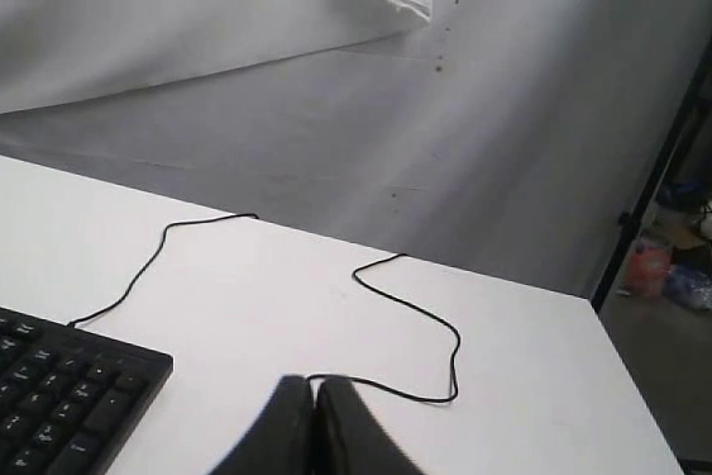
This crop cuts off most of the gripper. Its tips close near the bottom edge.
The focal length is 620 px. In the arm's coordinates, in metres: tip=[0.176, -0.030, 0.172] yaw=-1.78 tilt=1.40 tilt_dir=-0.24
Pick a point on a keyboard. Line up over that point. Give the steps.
Keyboard: at (22, 404)
Going straight down, the gripper lands: below the image
Error right in the image ≈ -0.125 m
Error up in the image ≈ 0.180 m
Image right, in the arm's axes = (cos(yaw), sin(yaw)) = (cos(-1.78), sin(-1.78)) = (-0.208, -0.978)
Image up, in the arm's axes = (-sin(yaw), cos(yaw)) = (0.978, -0.208)
Move = error right × image right + error up × image up = -0.125 × (-0.208, -0.978) + 0.180 × (0.978, -0.208) = (0.202, 0.085) m
Target = tip + move = (0.176, -0.030) + (0.202, 0.085) = (0.378, 0.055) m
Distance to move = √(0.202² + 0.085²) = 0.219 m
Lined up already (within 0.02 m)? 0.219 ≥ 0.02, so no
